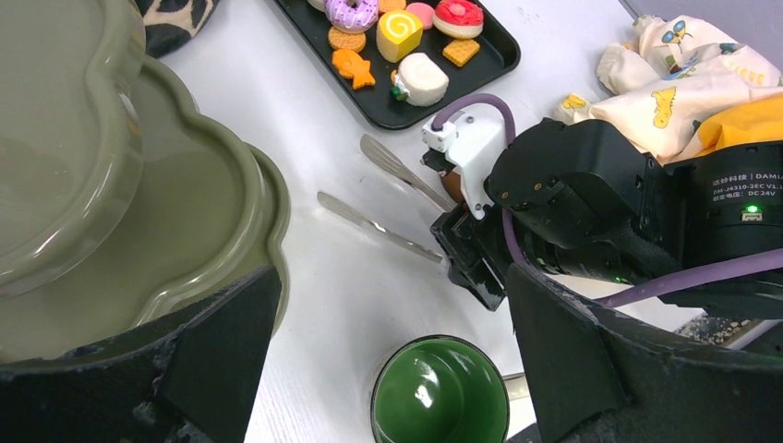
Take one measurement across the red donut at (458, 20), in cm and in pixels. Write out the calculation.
True size: about 6.5 cm
Edge pixels: (433, 19), (483, 19)
Size in the image = 483 - 433 = 50 px
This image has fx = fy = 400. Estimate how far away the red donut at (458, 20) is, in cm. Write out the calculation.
Distance = focal length * true size / size in the image = 400 * 6.5 / 50 = 52.0 cm
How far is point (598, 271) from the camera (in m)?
0.248
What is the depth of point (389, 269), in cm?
42.4
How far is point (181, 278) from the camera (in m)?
0.261
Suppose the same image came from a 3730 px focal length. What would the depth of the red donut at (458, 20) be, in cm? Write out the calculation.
Distance = focal length * true size / size in the image = 3730 * 6.5 / 50 = 484.9 cm
